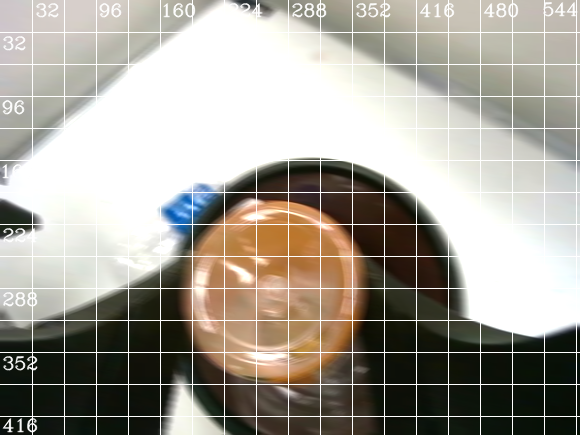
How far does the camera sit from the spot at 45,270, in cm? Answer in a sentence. The spot at 45,270 has a depth from the camera of 53.1 centimetres.
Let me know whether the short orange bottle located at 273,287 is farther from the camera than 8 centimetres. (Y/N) Y.
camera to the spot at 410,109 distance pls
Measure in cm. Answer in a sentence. The range from the camera to the spot at 410,109 is 57.4 centimetres.
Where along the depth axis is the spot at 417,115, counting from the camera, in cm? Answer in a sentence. Measured from the camera, the spot at 417,115 is 56.8 centimetres away.
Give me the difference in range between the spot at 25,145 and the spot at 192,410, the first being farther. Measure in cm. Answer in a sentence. The depth gap between the spot at 192,410 and the farther spot at 25,145 is 20.5 centimetres.
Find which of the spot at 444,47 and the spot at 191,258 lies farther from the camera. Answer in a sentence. Comparing the spot at 444,47 with the spot at 191,258, the object at greater depth is the spot at 444,47.
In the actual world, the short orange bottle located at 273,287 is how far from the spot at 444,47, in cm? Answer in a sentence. distance from the short orange bottle located at 273,287 to the spot at 444,47 is roughly 59.3 centimetres
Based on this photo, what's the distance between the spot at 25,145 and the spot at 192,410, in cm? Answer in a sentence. The spot at 25,145 and the spot at 192,410 are 56.0 centimetres apart.
